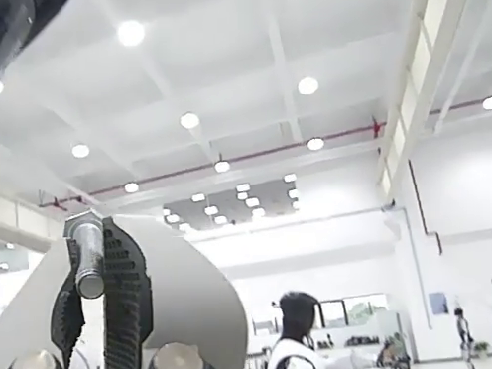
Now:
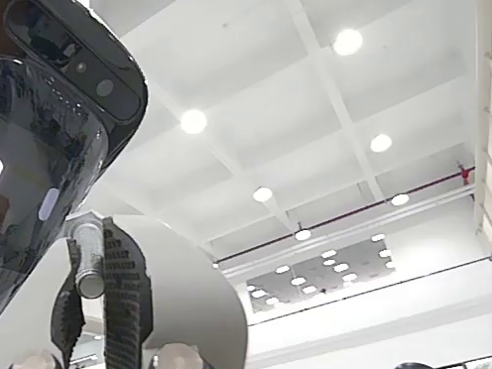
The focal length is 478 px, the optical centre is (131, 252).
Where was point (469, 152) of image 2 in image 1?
[384, 107]
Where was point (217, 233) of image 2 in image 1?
[140, 153]
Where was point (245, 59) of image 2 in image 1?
out of view
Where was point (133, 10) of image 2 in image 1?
out of view
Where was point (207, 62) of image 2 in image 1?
out of view
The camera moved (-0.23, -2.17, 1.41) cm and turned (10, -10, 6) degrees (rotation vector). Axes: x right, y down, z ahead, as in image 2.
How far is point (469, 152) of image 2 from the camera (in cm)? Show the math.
Same point in image 1: (384, 107)
Lens distortion: too large to triangulate
Depth ≈ 624.2 cm
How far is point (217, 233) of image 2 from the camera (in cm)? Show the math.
Same point in image 1: (140, 153)
Lens distortion: small
Corrected for the turn = (140, 153) rotated by (-10, 10, -6) degrees = (217, 232)
Parallax in y = 232 - 233 = -1 px, too small to triangulate
Depth ≈ 712.0 cm
